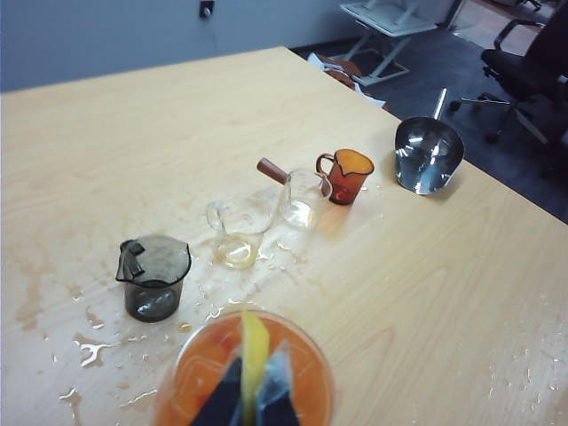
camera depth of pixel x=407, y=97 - 2942mm
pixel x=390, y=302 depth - 475mm
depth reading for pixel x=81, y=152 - 516mm
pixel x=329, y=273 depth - 480mm
